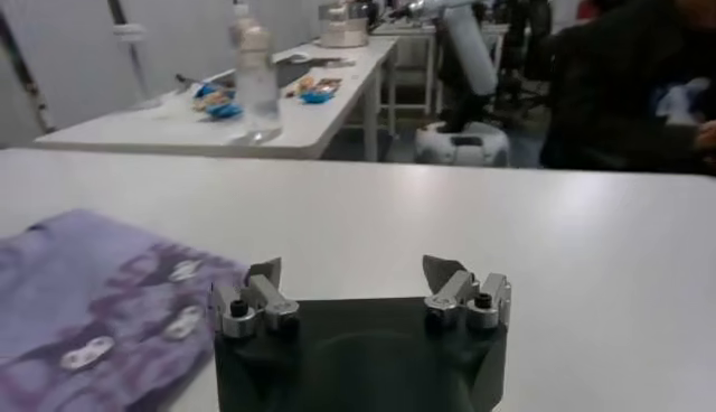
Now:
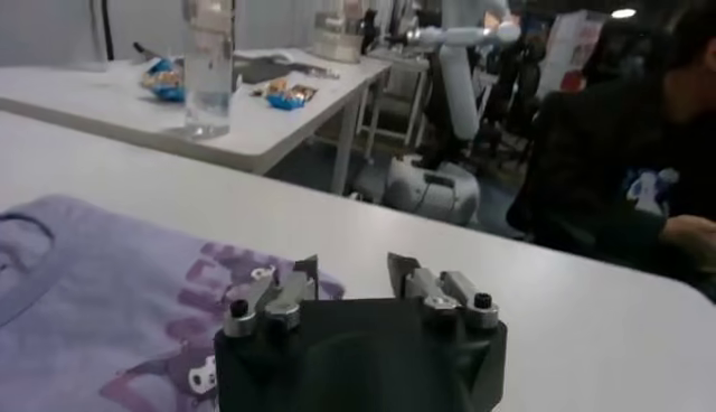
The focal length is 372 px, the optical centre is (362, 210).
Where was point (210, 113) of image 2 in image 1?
[268, 119]
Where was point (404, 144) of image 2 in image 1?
[425, 114]
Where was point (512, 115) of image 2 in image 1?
[529, 61]
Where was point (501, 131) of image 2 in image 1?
[521, 79]
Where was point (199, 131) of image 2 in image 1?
[258, 136]
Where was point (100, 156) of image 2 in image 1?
[196, 170]
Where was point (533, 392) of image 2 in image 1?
[571, 268]
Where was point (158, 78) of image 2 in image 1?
[207, 101]
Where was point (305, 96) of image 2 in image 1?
[332, 88]
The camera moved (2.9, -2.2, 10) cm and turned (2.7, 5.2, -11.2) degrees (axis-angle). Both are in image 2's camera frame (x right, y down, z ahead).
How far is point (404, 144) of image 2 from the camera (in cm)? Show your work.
Same point in image 1: (425, 114)
Lens distortion: small
Without the rotation = (425, 114) rotated by (-2.7, -5.2, 11.2) degrees = (406, 144)
Shift in x = 406 - 404 = 2 px, too small to triangulate
Estimated depth ~ 372.1 cm
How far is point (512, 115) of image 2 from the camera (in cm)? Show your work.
Same point in image 1: (529, 61)
Lens distortion: small
Without the rotation = (529, 61) rotated by (-2.7, -5.2, 11.2) degrees = (510, 116)
Shift in x = 510 - 512 = -2 px, too small to triangulate
Estimated depth ~ 351.4 cm
